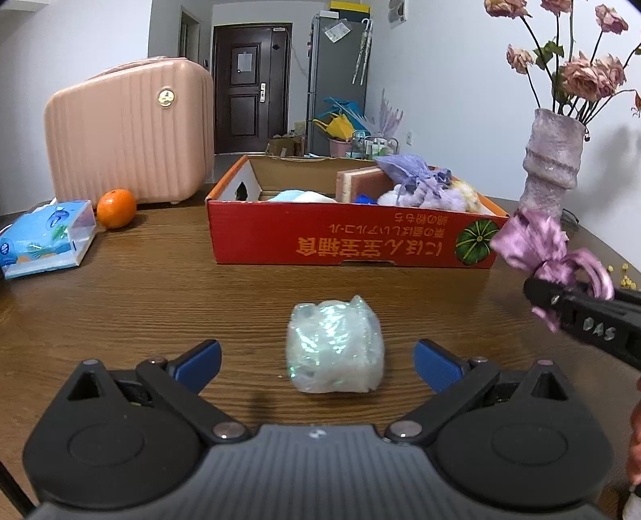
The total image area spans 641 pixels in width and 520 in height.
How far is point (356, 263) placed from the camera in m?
0.320

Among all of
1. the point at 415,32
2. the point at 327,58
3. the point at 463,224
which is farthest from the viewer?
the point at 327,58

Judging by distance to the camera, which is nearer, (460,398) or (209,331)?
(460,398)

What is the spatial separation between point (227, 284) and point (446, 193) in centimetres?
24.1

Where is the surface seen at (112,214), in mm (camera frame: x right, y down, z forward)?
(-290, -66, 349)

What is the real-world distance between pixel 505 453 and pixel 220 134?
4927mm

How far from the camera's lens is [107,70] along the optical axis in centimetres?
36.1

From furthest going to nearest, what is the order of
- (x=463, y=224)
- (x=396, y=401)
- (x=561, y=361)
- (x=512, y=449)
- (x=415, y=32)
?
(x=415, y=32)
(x=463, y=224)
(x=561, y=361)
(x=396, y=401)
(x=512, y=449)

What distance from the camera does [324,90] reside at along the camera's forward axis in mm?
2595

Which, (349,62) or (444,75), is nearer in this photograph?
(444,75)

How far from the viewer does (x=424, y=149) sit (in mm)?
1542

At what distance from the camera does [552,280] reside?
16.9 cm

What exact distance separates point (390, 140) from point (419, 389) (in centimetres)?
196.7

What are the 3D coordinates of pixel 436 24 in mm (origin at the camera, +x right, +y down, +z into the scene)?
(626, -1282, 1177)

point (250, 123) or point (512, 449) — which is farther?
point (250, 123)

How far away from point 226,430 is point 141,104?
1.516 feet

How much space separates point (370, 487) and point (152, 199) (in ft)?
1.617

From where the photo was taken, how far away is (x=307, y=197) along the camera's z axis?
32.0 cm

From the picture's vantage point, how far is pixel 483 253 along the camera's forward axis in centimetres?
31.6

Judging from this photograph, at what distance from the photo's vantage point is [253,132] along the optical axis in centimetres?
432.8

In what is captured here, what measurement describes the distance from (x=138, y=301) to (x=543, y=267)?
34.1cm

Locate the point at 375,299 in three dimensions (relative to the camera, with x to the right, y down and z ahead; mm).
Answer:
(50, 36, 270)

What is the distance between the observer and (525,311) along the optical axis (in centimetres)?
26.1
